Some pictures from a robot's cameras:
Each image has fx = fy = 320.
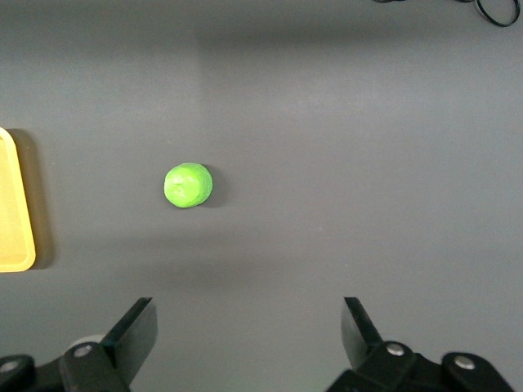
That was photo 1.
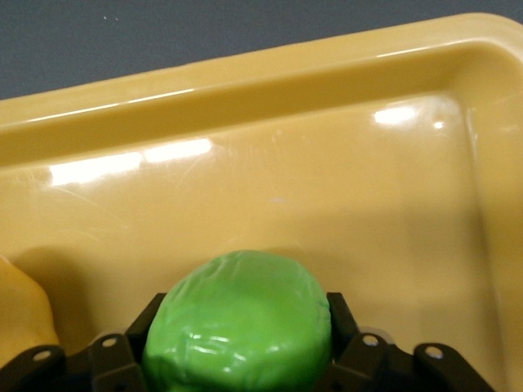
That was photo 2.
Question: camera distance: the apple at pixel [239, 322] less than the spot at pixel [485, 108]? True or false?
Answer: true

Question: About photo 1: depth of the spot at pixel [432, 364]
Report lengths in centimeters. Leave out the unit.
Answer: 10.3

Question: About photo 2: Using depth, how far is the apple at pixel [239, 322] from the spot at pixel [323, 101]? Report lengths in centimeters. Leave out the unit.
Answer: 11.1

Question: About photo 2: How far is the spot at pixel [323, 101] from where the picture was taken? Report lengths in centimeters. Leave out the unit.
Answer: 15.8

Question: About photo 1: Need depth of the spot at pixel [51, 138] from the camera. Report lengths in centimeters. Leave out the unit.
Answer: 56.5

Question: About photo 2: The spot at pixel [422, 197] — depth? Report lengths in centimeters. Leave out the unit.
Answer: 16.2

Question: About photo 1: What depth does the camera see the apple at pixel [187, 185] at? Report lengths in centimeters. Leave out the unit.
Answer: 49.8

